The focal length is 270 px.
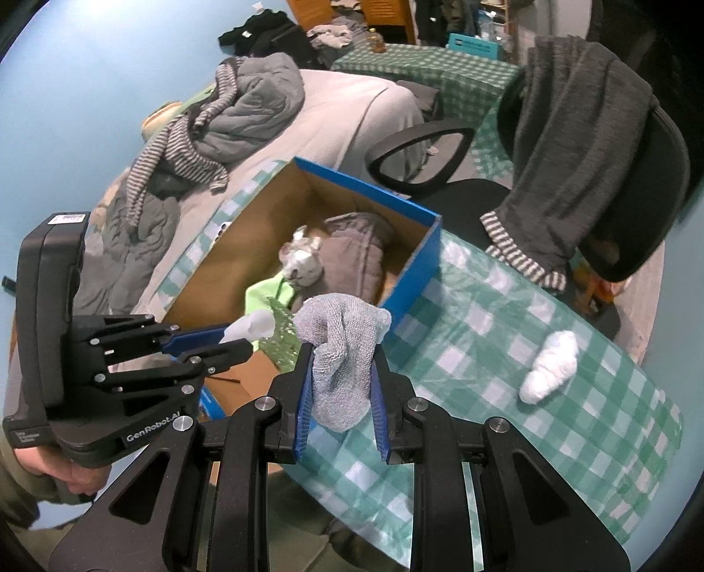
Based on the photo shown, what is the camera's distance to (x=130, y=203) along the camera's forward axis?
857 millimetres

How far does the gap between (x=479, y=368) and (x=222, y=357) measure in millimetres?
272

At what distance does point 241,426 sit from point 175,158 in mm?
1191

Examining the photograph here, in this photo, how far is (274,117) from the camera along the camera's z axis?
92.9cm

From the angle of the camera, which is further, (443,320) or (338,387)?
(443,320)

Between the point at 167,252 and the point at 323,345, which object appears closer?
the point at 323,345

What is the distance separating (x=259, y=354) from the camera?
37.0cm

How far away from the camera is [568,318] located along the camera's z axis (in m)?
0.256

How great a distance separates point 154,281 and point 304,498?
1007mm

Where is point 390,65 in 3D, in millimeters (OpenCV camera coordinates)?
(288, -1279, 1182)

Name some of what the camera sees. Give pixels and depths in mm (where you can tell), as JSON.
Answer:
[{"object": "white rolled sock", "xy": [550, 372], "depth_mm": 215}, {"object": "black office chair", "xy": [649, 198]}, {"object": "grey sock", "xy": [343, 348], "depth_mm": 116}]

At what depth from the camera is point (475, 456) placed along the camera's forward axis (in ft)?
0.204

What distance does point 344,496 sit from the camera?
264mm

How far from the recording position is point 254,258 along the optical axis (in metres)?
0.394

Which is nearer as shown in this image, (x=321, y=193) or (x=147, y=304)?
(x=321, y=193)

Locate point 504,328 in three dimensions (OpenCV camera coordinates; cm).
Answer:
(19.9, 5.3, 28.4)

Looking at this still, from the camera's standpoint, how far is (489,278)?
1.023 ft

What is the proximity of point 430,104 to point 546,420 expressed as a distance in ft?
4.817
